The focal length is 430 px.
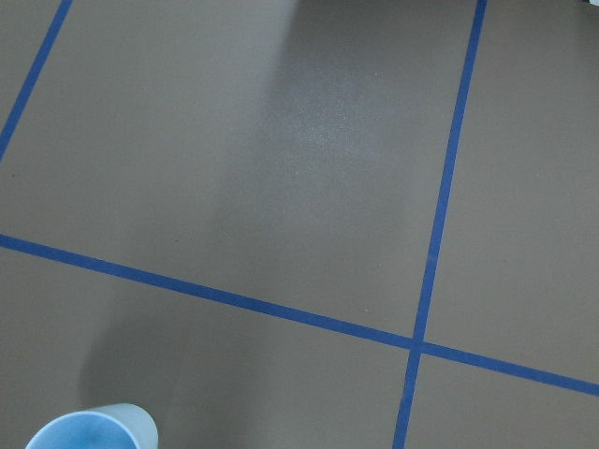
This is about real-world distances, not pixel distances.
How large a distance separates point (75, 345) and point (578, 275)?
1.489ft

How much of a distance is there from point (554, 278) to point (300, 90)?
0.298 m

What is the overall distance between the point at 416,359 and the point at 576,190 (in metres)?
0.231

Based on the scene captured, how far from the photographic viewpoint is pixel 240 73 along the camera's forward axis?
0.416 meters

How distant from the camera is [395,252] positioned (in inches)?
15.55

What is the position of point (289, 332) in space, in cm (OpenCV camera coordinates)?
(-0.9, 9.5, 37.3)

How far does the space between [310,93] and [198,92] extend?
4.18 inches

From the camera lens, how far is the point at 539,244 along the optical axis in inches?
16.05

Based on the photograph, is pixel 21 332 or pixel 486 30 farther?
pixel 486 30

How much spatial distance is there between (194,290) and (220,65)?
21.5 cm

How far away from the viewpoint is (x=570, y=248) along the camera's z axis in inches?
16.13

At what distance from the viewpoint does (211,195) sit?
39.1cm

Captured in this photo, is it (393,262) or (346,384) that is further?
(393,262)

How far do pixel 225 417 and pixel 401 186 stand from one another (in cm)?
25.6

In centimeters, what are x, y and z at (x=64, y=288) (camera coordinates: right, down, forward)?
(-19.9, 5.6, 36.5)

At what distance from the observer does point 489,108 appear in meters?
0.432

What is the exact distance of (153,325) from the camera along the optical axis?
0.365m

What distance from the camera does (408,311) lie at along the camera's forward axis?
38.5cm

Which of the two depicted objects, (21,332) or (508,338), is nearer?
(21,332)

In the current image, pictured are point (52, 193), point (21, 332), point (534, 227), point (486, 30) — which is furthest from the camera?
point (486, 30)

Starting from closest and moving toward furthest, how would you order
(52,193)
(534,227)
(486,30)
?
(52,193) → (534,227) → (486,30)

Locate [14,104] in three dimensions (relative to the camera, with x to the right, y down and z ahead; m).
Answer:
(-0.260, -0.108, 0.392)

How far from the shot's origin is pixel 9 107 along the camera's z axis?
1.283 ft
